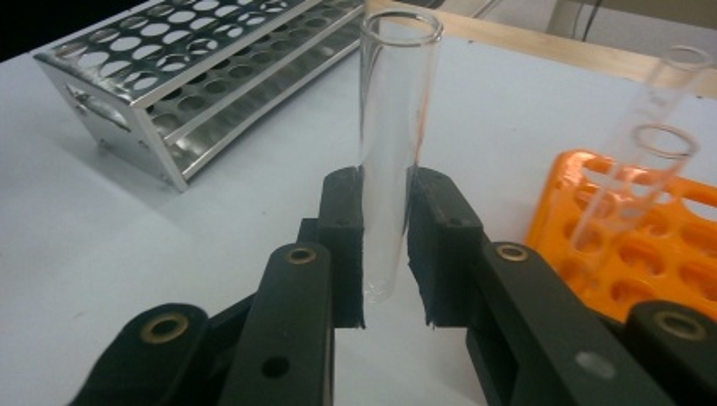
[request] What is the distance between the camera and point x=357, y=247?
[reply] 80mm
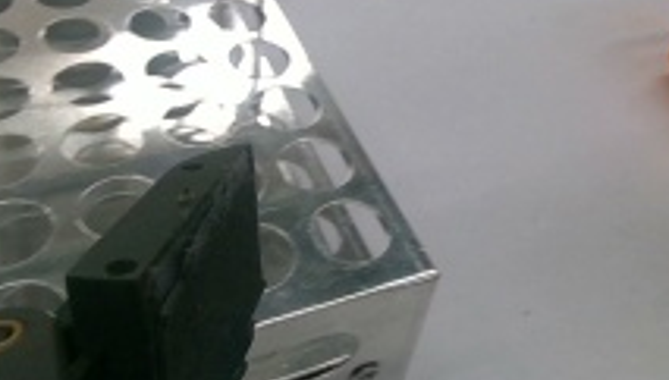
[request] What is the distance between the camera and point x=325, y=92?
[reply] 199mm
